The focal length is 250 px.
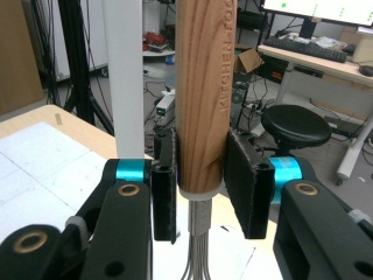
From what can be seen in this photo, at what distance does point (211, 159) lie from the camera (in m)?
0.098

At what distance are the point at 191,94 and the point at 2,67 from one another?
197.8cm

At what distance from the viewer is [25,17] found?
1674mm

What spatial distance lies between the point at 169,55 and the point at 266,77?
109.3cm

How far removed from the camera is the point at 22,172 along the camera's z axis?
498 mm

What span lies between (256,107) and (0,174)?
1.909 m

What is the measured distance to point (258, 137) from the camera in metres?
1.774

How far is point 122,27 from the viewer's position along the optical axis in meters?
0.123

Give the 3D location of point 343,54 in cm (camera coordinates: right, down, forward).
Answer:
(84.0, -46.0, 139.1)

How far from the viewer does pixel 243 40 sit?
9.491ft

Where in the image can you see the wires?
[198,257]

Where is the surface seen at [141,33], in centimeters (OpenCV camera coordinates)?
(-2.3, -5.4, 12.7)

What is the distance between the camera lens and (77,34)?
4.070 ft

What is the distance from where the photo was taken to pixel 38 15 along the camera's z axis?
4.331 feet

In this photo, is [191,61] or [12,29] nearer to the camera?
[191,61]

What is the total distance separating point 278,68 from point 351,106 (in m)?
1.090

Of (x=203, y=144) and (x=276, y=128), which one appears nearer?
(x=203, y=144)

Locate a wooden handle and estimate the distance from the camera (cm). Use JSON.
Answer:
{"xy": [204, 88], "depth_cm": 9.0}

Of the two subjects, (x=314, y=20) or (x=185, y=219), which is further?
(x=314, y=20)
